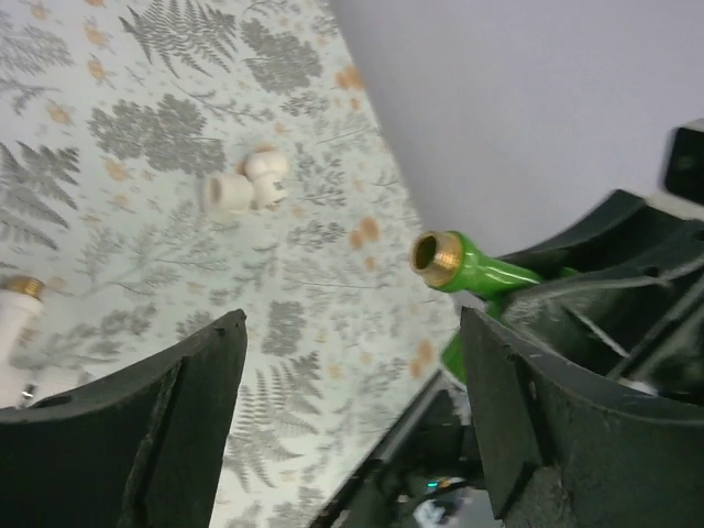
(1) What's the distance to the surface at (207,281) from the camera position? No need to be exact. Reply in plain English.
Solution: The camera is separated from the surface at (207,281) by 0.41 meters.
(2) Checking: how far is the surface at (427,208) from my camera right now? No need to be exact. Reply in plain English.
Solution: Along the camera's viewing axis, the surface at (427,208) is 0.76 meters out.
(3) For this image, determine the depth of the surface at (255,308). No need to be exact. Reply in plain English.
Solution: Along the camera's viewing axis, the surface at (255,308) is 0.44 meters out.
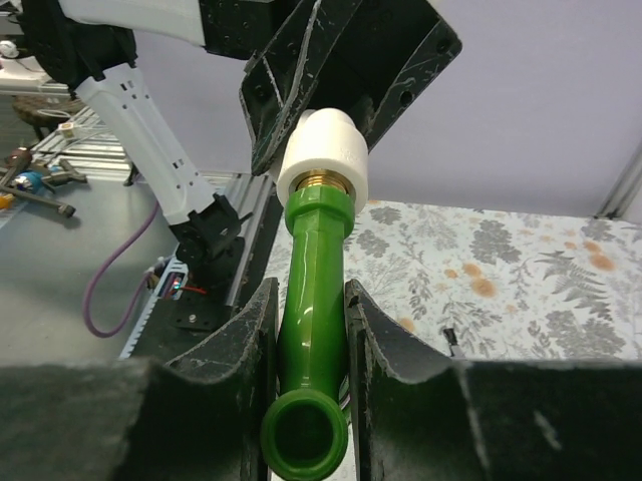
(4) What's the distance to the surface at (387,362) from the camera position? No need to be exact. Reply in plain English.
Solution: The camera is separated from the surface at (387,362) by 0.07 meters.
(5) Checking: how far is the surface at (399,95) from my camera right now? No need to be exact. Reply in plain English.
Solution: Along the camera's viewing axis, the surface at (399,95) is 0.21 meters out.
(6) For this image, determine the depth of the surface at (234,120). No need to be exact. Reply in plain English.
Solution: Along the camera's viewing axis, the surface at (234,120) is 0.79 meters out.
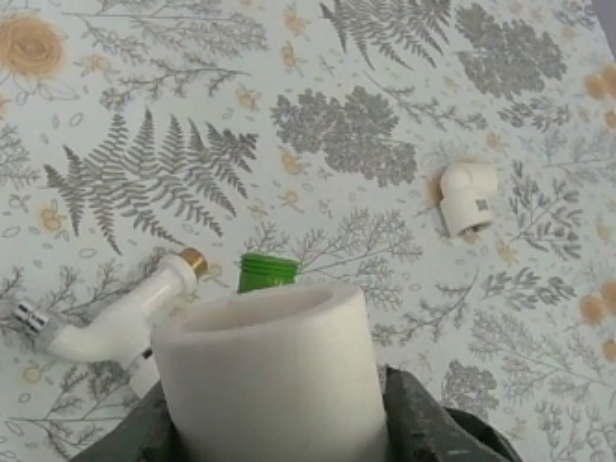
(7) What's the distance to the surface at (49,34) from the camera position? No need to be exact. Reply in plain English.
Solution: The camera is separated from the surface at (49,34) by 0.49 meters.
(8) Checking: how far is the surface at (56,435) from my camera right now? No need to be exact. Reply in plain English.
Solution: Along the camera's viewing axis, the surface at (56,435) is 0.39 meters out.
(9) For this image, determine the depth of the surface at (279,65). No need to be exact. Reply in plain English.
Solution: Along the camera's viewing axis, the surface at (279,65) is 0.58 meters out.
